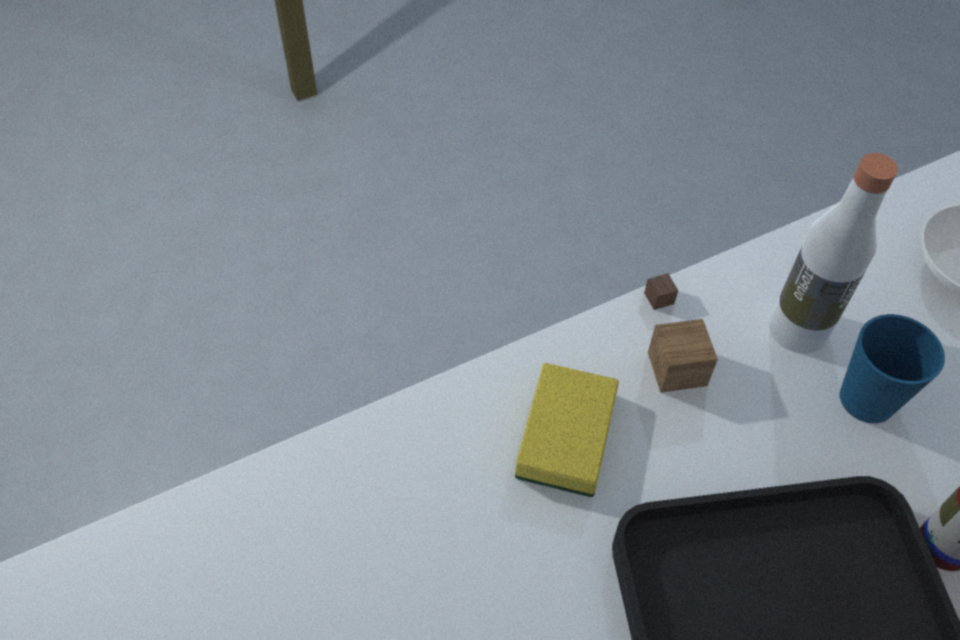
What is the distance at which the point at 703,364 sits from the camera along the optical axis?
895mm

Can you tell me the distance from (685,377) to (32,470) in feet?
3.897

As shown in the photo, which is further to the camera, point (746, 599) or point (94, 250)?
point (94, 250)

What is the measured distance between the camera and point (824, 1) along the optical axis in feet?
7.808

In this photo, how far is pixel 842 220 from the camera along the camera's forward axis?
824 millimetres

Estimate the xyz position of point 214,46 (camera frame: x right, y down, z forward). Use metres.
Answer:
(-0.620, -0.639, 2.247)

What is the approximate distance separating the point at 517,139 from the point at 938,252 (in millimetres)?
1175

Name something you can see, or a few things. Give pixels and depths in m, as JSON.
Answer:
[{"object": "cube", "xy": [661, 291], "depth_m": 0.967}, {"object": "cup", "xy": [895, 357], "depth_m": 0.904}]

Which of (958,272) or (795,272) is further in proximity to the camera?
(958,272)

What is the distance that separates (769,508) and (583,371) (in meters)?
0.206

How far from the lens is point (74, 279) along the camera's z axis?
72.49 inches

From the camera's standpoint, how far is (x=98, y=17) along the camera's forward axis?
230.3 cm

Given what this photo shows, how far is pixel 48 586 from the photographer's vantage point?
806 millimetres

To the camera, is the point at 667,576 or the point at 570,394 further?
the point at 570,394

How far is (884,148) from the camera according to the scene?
208.1 cm

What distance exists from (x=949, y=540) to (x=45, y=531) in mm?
1328

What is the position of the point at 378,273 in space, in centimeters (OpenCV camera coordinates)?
(-19.6, -9.0, 186.0)

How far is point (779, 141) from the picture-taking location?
2.089m
